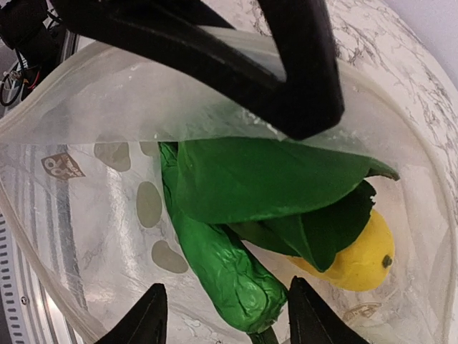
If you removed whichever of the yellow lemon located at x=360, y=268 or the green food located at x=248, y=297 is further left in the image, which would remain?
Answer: the yellow lemon
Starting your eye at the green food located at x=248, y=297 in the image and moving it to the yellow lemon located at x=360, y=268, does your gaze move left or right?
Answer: right
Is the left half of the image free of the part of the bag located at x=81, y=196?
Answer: no
